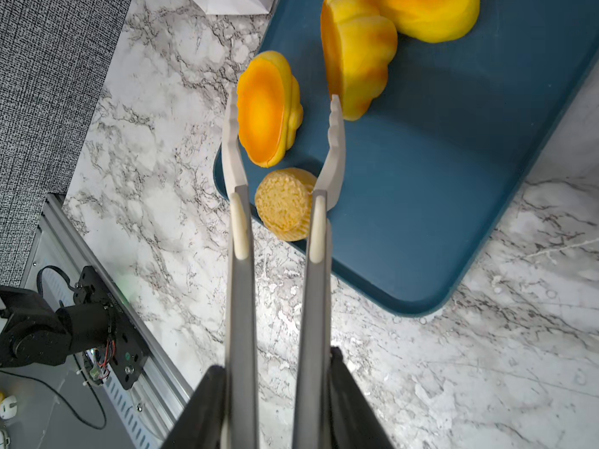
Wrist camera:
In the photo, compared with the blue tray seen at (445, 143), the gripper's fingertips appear lower.
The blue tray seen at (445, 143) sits 0.221 m from the gripper's fingertips.
